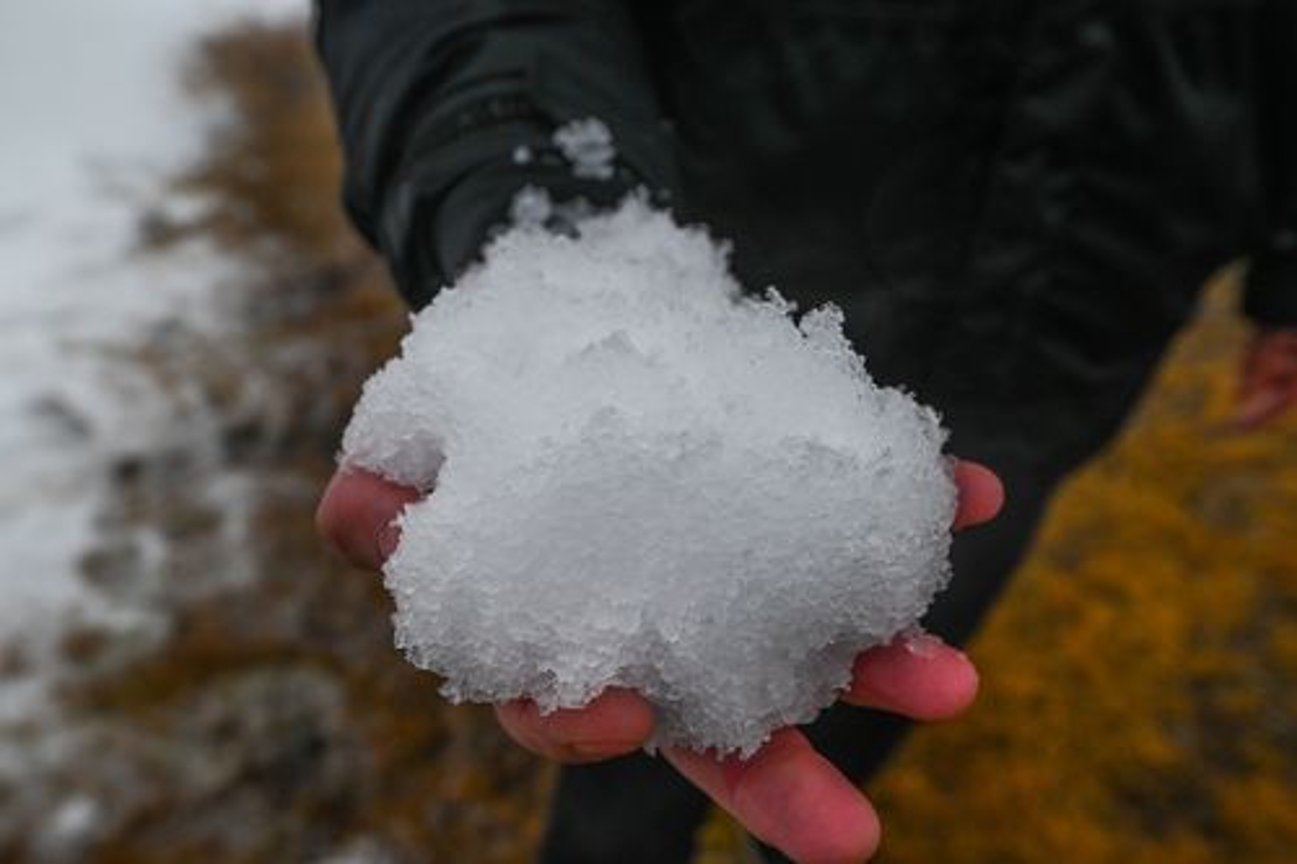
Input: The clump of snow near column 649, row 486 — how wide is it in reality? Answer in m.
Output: 0.13 meters
